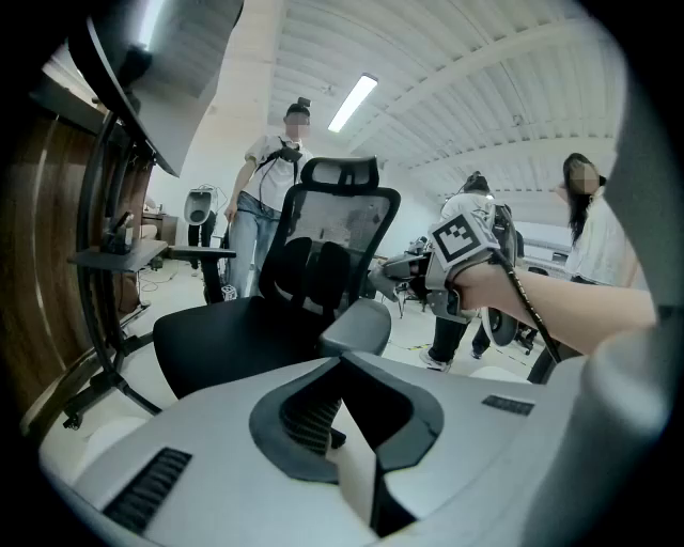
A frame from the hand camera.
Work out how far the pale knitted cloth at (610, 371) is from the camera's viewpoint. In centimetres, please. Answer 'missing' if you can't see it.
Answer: missing
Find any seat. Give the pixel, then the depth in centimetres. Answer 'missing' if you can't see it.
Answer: (226, 343), 32.4 cm
